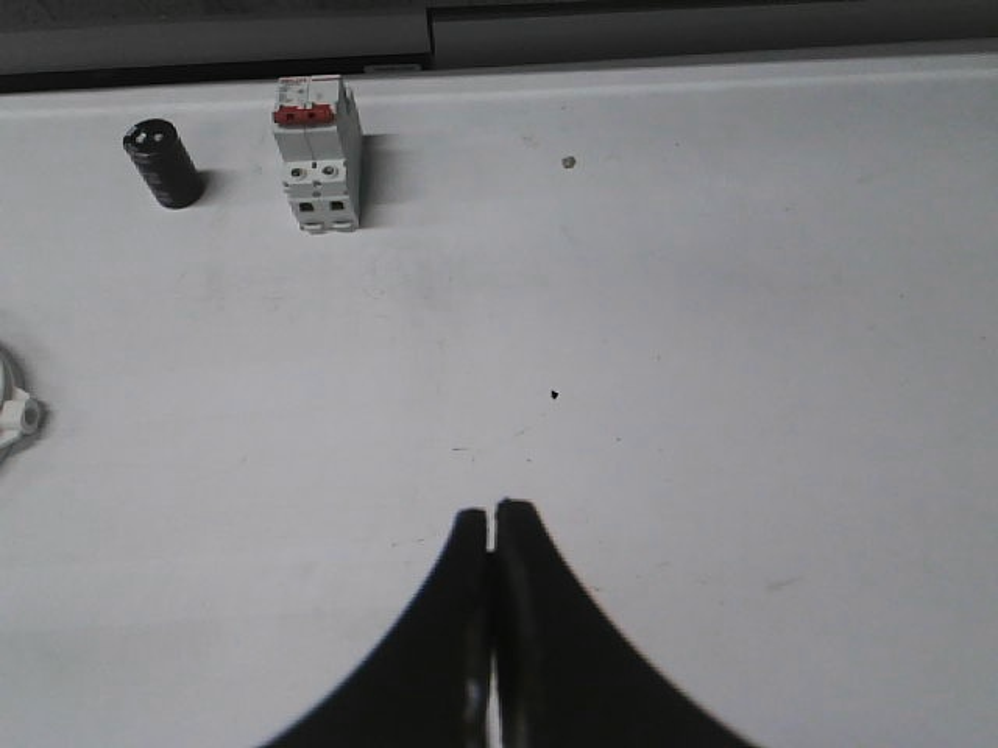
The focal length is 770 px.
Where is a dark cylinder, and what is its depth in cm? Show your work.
Location: (153, 147)
Edge pixels: (144, 176), (184, 150)
Size in pixels = √((184 − 144)² + (176 − 150)²) = 48 px
Actual size ≈ 2.8 cm
Distance = focal length × actual size / size in pixels = 770 × 2.8 / 48 = 44.9 cm
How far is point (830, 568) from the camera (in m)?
0.352
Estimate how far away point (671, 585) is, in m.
0.350
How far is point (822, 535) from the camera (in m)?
0.361
